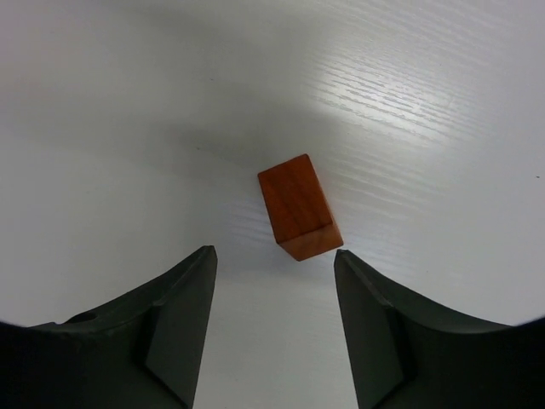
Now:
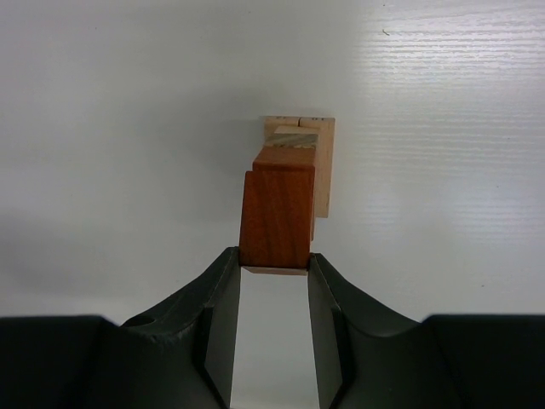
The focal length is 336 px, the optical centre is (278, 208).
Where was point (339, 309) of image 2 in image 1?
on the gripper
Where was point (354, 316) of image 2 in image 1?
on the gripper
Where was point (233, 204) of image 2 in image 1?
out of view
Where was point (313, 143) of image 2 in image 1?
moved
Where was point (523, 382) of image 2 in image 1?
on the gripper
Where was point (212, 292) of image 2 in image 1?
on the gripper
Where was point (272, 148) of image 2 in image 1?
moved
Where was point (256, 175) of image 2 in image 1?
moved
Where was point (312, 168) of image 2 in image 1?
moved
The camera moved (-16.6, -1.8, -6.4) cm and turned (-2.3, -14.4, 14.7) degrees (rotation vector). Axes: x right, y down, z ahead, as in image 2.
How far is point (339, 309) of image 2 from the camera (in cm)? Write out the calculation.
Match in image 1: it moves with the camera, so can't triangulate
Depth ≈ 8.1 cm
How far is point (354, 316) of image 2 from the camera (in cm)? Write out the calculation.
Match in image 1: it moves with the camera, so can't triangulate
Depth ≈ 7.5 cm
